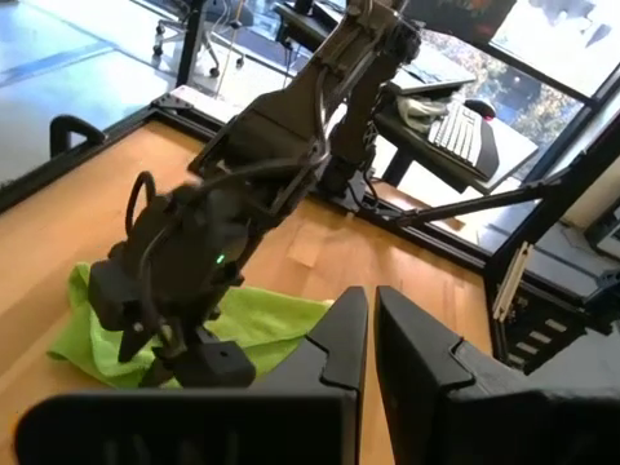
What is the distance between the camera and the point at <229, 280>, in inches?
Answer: 13.5 in.
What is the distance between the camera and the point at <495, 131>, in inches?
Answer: 51.6 in.
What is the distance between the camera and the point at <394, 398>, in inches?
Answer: 3.2 in.
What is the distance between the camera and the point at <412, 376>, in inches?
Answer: 2.7 in.
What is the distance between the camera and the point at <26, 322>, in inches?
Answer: 17.5 in.
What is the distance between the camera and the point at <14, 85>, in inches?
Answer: 85.0 in.
